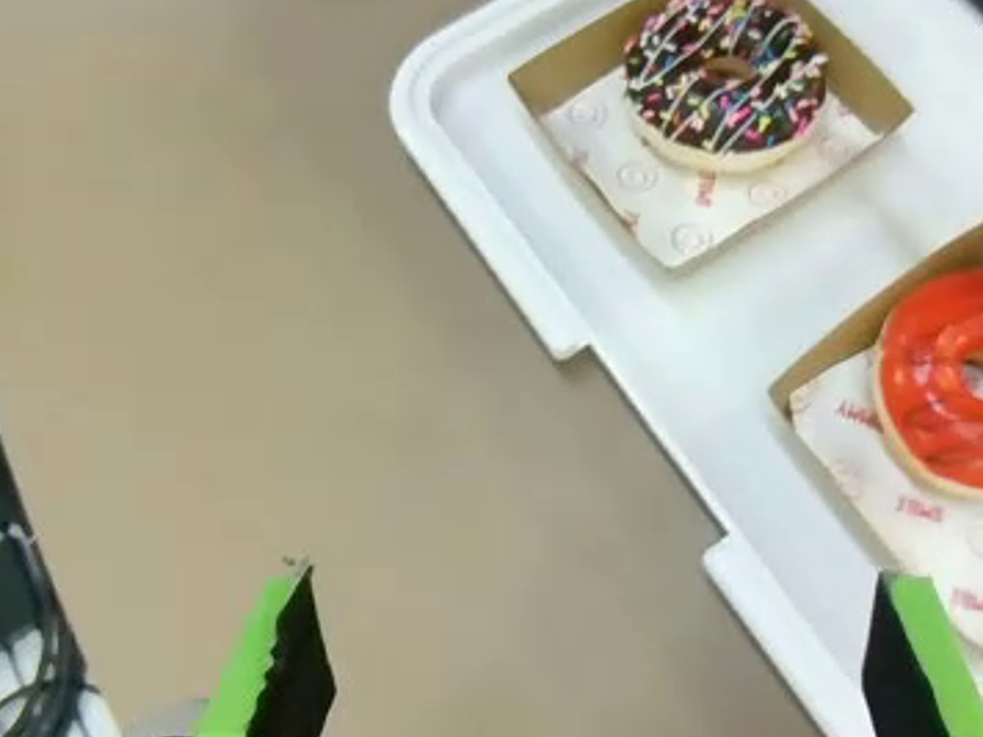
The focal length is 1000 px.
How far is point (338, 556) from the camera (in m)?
0.409
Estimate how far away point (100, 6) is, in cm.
55.2
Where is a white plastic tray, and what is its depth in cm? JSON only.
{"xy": [694, 343], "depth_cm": 42.5}
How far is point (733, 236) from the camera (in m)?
0.419
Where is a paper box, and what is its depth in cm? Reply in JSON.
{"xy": [680, 211], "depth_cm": 44.4}
